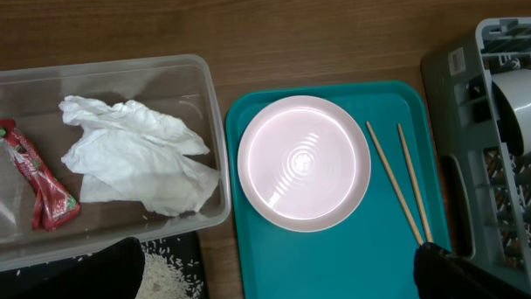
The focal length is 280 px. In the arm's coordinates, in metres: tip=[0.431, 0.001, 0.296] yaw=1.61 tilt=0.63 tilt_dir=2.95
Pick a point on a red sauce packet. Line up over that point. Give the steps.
Red sauce packet: at (57, 205)
Going straight down, the gripper lands at: (242, 210)
Offset right in the picture ≈ -0.219 m
Offset up in the picture ≈ 0.005 m
Picture right, in the arm's axes = (cos(yaw), sin(yaw)) = (cos(1.61), sin(1.61)) = (-0.039, 0.999)
Picture up, in the arm's axes = (-sin(yaw), cos(yaw)) = (-0.999, -0.039)
Move = offset right × picture right + offset up × picture up = -0.219 × (-0.039, 0.999) + 0.005 × (-0.999, -0.039) = (0.004, -0.219) m
Target = tip + move = (0.431, 0.001) + (0.004, -0.219) = (0.435, -0.218) m
Length of the move = √(0.004² + (-0.219)²) = 0.219 m
Lined up before the move (within 0.02 m)? 0.219 ≥ 0.02, so no
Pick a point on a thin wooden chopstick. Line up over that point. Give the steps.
Thin wooden chopstick: at (373, 135)
Going straight down, the gripper lands at: (242, 210)
Offset right in the picture ≈ 0.195 m
Offset up in the picture ≈ 0.111 m
Picture right, in the arm's axes = (cos(yaw), sin(yaw)) = (cos(1.61), sin(1.61)) = (-0.039, 0.999)
Picture up, in the arm's axes = (-sin(yaw), cos(yaw)) = (-0.999, -0.039)
Move = offset right × picture right + offset up × picture up = 0.195 × (-0.039, 0.999) + 0.111 × (-0.999, -0.039) = (-0.118, 0.190) m
Target = tip + move = (0.431, 0.001) + (-0.118, 0.190) = (0.313, 0.191) m
Length of the move = √((-0.118)² + 0.190²) = 0.224 m
Lined up before the move (within 0.02 m)? 0.224 ≥ 0.02, so no
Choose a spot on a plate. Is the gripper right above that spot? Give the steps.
Plate: at (303, 159)
Going straight down, the gripper lands at: (242, 210)
Offset right in the picture ≈ 0.084 m
Offset up in the picture ≈ 0.072 m
Picture right, in the arm's axes = (cos(yaw), sin(yaw)) = (cos(1.61), sin(1.61)) = (-0.039, 0.999)
Picture up, in the arm's axes = (-sin(yaw), cos(yaw)) = (-0.999, -0.039)
Move = offset right × picture right + offset up × picture up = 0.084 × (-0.039, 0.999) + 0.072 × (-0.999, -0.039) = (-0.075, 0.081) m
Target = tip + move = (0.431, 0.001) + (-0.075, 0.081) = (0.356, 0.082) m
Length of the move = √((-0.075)² + 0.081²) = 0.110 m
Lined up (within 0.02 m)? 0.110 ≥ 0.02, so no
